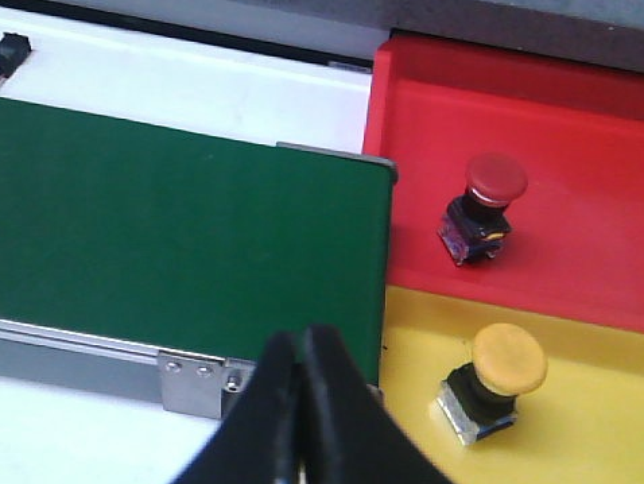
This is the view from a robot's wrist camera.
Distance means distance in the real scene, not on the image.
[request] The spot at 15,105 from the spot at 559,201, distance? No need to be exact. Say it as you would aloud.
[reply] Three hundred ninety-two millimetres.
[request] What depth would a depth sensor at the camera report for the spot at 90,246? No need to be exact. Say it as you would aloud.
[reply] Three hundred sixty millimetres.
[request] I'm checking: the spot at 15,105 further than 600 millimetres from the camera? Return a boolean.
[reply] False
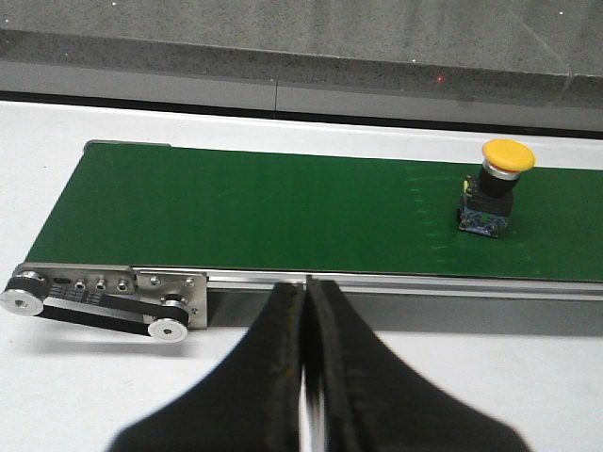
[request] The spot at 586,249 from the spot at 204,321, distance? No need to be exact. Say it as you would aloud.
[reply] Three hundred eighteen millimetres.
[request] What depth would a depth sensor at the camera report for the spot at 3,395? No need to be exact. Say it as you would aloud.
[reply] Three hundred twenty-four millimetres.
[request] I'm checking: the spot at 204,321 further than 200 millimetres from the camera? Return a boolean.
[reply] True
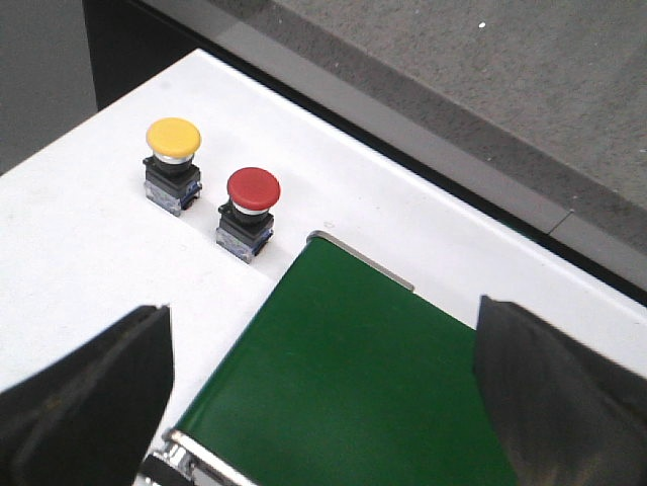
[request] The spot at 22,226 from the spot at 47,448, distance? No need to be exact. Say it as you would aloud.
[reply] Three hundred sixty millimetres.
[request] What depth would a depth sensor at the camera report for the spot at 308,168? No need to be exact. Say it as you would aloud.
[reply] Four hundred seventy-eight millimetres.
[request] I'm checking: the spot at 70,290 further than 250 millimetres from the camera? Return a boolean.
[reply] True
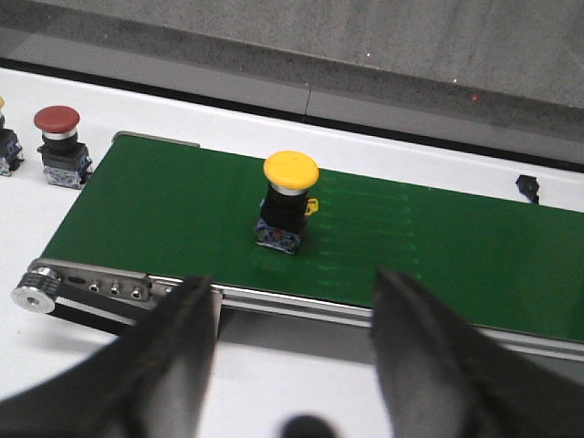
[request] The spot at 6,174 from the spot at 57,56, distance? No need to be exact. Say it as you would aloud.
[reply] Two hundred six millimetres.
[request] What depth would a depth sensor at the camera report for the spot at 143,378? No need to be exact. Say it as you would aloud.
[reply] Seventy-one millimetres.
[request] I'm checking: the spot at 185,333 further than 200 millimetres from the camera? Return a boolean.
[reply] False
